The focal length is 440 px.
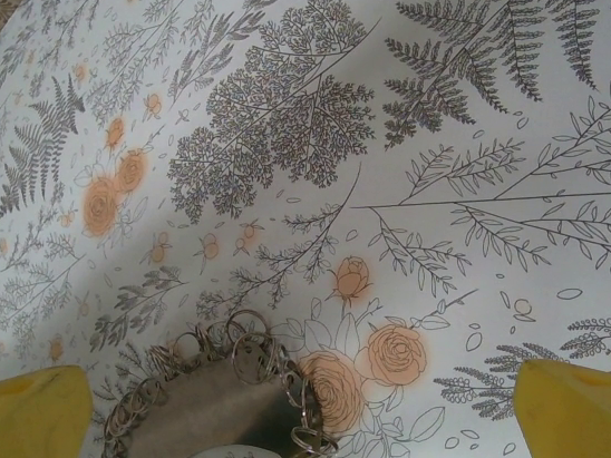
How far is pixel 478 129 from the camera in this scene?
0.602 feet

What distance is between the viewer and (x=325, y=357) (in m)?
0.21

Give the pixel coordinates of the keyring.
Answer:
(204, 411)

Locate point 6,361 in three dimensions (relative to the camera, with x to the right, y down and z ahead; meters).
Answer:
(-0.264, 0.117, 0.377)

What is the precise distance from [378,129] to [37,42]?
37.2cm

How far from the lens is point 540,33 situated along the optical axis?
174mm

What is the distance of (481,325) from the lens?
17.7 centimetres

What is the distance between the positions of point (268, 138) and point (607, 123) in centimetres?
15.6

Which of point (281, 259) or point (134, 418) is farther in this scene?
point (134, 418)

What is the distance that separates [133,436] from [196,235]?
0.442 ft

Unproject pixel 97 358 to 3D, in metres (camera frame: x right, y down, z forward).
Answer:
(-0.149, 0.092, 0.308)

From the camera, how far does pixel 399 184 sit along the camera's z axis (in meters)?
0.20

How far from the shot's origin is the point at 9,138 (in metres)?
0.41

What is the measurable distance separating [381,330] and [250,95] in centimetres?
15.1

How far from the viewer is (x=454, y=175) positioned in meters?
0.19

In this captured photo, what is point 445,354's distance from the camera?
184 mm

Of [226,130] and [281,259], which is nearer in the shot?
[281,259]

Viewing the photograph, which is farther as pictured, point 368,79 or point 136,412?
point 136,412
